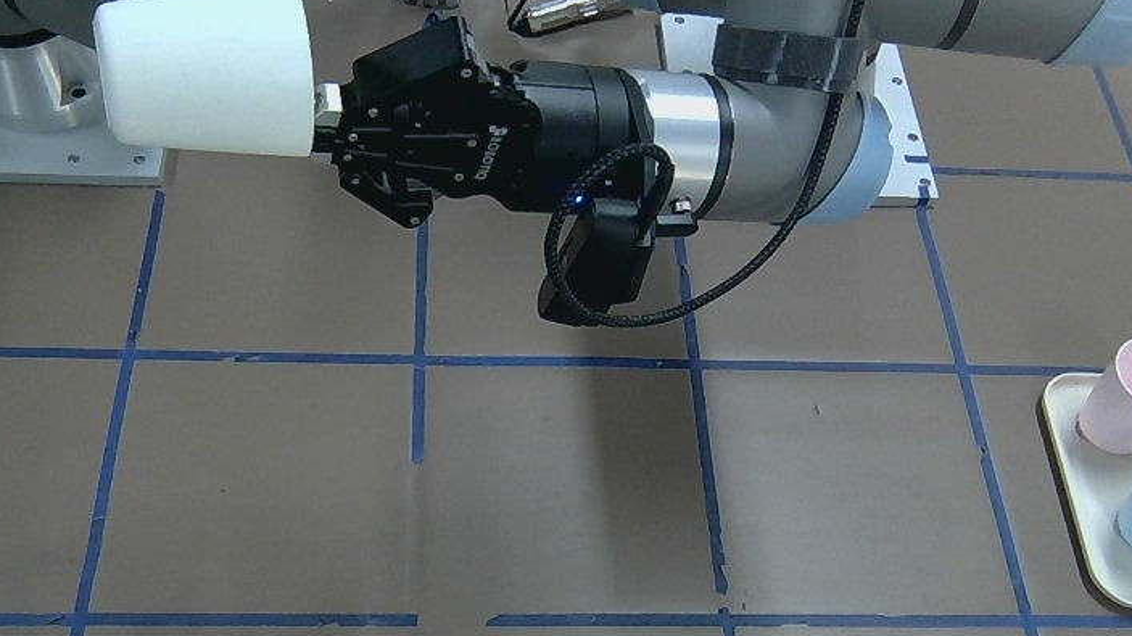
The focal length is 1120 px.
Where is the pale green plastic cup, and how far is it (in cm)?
(219, 66), 46.7 cm
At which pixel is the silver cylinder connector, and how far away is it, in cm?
(591, 2), 118.0 cm
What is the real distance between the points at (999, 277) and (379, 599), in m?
0.65
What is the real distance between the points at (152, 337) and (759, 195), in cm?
57.9
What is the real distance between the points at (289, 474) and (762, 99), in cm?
49.4
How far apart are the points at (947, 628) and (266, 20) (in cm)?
67.2
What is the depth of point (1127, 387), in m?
0.90
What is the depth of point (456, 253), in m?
1.03
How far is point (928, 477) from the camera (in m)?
0.94
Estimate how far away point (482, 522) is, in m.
0.90
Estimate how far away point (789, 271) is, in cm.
103.9
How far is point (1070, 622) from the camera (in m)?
0.87
